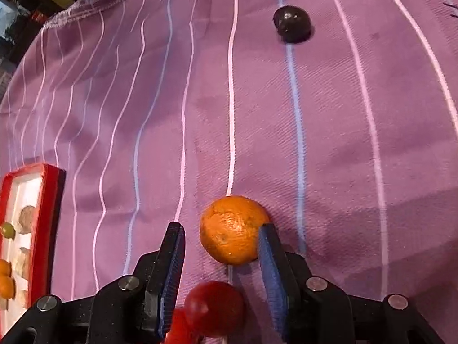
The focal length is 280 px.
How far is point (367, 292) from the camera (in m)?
0.105
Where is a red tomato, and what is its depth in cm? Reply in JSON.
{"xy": [213, 306], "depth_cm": 12.0}
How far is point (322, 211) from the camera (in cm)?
13.2
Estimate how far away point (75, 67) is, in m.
0.373
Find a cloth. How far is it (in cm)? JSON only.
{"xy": [407, 146], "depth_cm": 11.5}
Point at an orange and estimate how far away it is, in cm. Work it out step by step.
Location: (230, 223)
Opposite edges: (220, 262), (243, 196)
Size in pixels = √((243 - 220)² + (262 - 196)²) = 70 px
Actual size ≈ 3.5 cm
Depth = focal length · actual size / size in pixels = 280 · 3.5 / 70 = 14.0 cm
